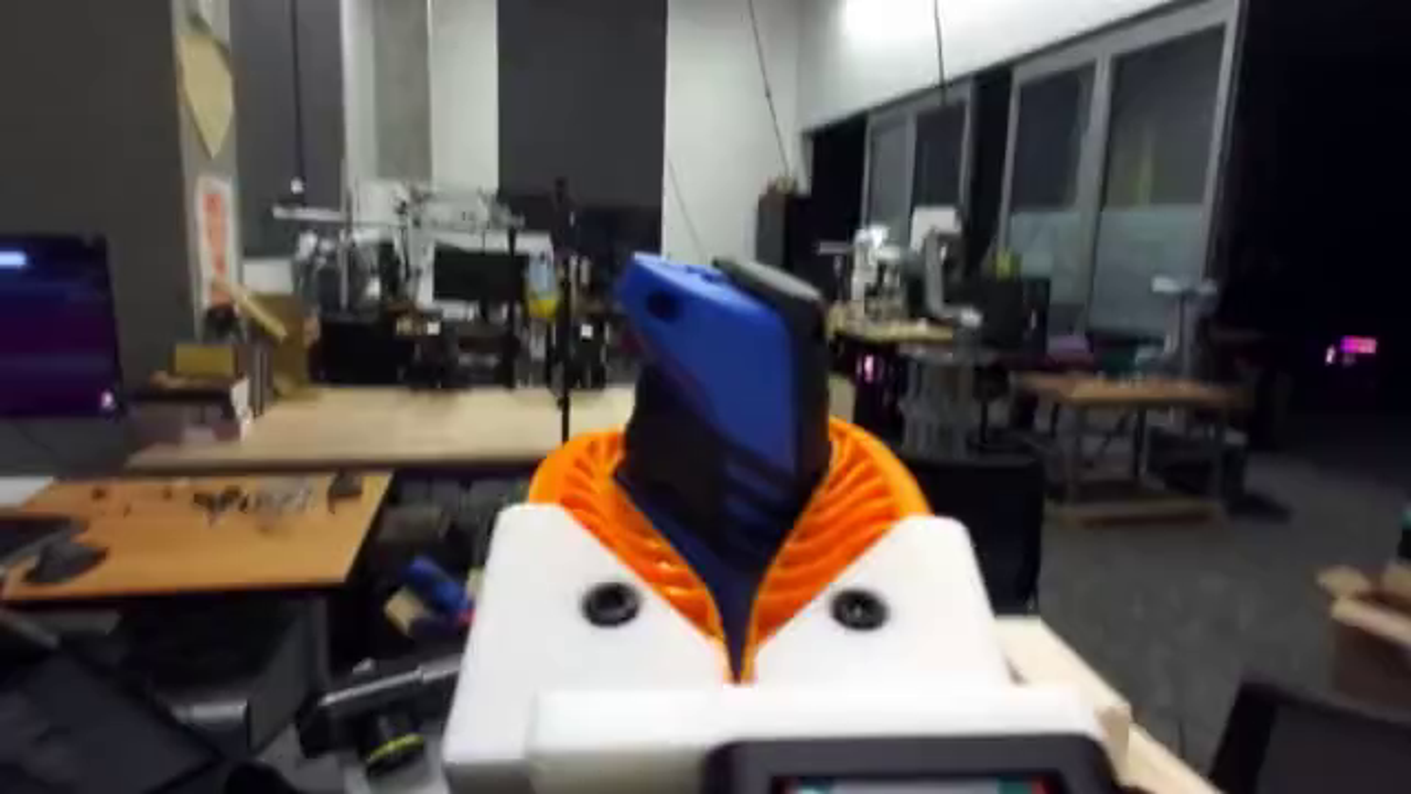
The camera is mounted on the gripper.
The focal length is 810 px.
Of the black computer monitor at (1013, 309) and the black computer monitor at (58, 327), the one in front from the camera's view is the black computer monitor at (58, 327).
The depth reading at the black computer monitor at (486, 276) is 4.987m.
